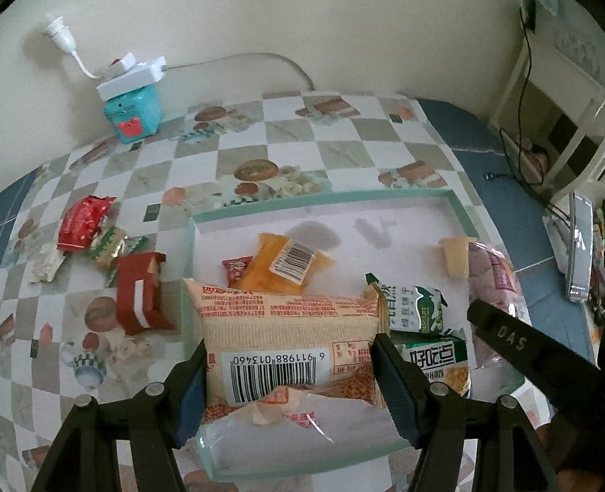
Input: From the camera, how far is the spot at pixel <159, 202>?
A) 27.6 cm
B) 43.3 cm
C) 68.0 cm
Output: A
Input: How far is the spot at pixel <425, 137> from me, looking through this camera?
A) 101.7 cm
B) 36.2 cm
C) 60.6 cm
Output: B
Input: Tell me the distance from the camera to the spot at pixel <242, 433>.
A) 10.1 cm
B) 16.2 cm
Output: B
